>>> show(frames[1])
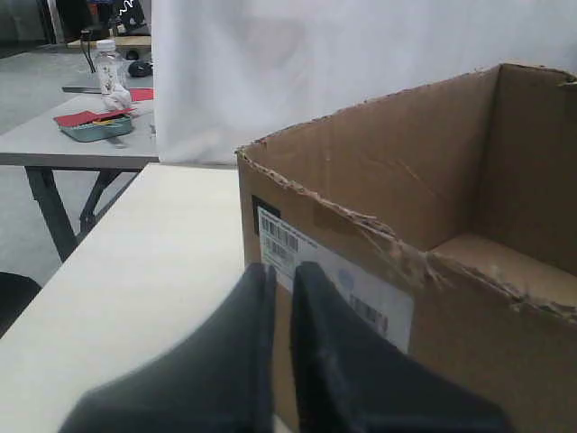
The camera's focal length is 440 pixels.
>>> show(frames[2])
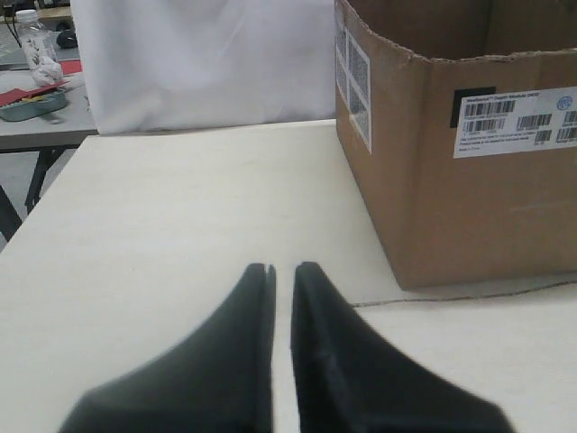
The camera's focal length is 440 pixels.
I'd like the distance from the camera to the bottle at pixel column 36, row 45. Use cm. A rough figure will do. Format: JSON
{"answer_cm": 96}
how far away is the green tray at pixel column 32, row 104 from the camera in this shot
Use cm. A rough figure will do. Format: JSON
{"answer_cm": 78}
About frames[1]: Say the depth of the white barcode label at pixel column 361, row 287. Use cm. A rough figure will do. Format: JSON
{"answer_cm": 19}
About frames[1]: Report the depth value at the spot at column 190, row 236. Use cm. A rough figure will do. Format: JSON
{"answer_cm": 52}
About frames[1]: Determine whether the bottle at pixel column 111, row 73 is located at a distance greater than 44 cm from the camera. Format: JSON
{"answer": true}
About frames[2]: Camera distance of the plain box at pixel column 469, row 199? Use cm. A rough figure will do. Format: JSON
{"answer_cm": 32}
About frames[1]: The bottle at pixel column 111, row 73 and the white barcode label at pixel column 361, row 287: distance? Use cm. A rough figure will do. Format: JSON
{"answer_cm": 100}
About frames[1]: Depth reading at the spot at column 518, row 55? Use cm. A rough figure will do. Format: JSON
{"answer_cm": 60}
